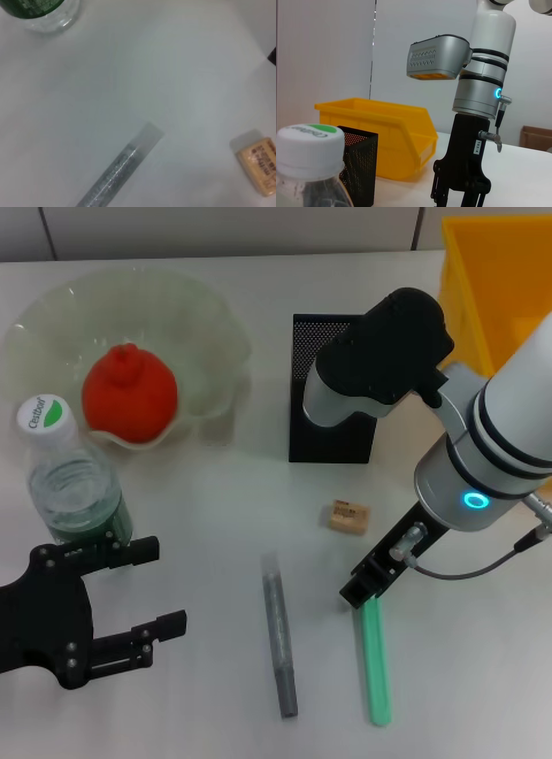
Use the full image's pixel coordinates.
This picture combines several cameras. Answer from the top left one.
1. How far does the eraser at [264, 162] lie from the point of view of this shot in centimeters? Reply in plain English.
From where the picture was taken, the eraser at [264, 162] is about 18.3 cm away.
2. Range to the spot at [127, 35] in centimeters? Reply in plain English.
Along the camera's viewing axis, the spot at [127, 35] is 23.0 cm out.
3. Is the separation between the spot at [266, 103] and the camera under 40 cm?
yep
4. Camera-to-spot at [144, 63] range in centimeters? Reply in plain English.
The camera's distance to the spot at [144, 63] comes out to 22.3 cm.
